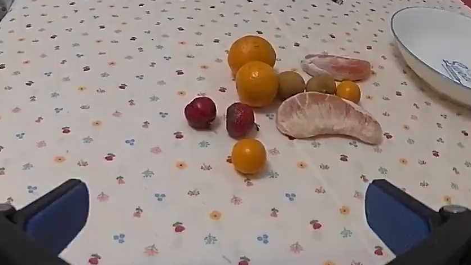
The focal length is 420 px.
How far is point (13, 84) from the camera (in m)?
0.354
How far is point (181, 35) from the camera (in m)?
0.459
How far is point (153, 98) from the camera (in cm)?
36.1
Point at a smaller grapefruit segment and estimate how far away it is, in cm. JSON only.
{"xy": [337, 68], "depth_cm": 40.3}
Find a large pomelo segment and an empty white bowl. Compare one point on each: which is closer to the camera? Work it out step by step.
Large pomelo segment: pixel (328, 126), depth ≈ 33.6 cm
Empty white bowl: pixel (468, 58), depth ≈ 47.4 cm
Comparison: 33.6 < 47.4
Answer: large pomelo segment
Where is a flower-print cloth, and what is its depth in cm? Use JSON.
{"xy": [132, 45], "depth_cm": 43.0}
